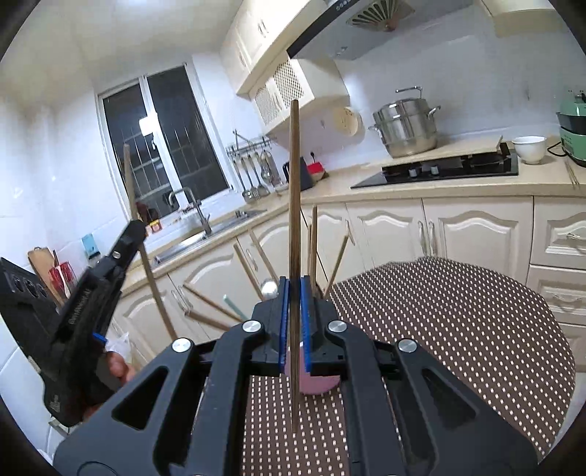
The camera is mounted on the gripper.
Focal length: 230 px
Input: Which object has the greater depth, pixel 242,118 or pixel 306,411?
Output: pixel 242,118
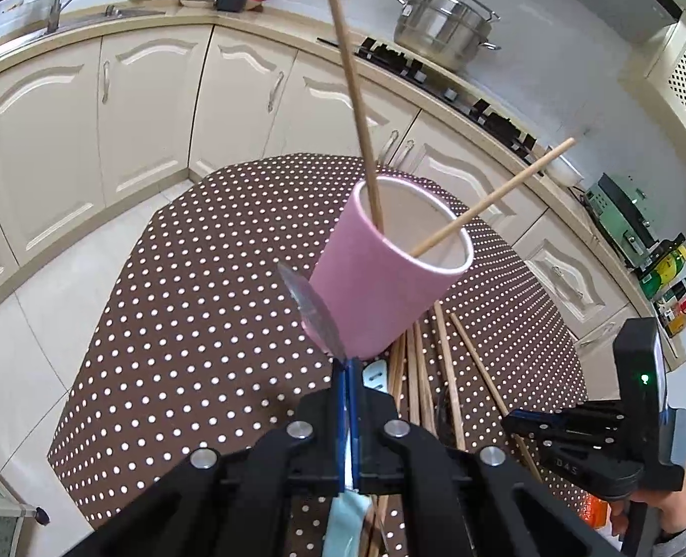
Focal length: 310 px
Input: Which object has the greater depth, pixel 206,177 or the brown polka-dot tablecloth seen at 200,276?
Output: pixel 206,177
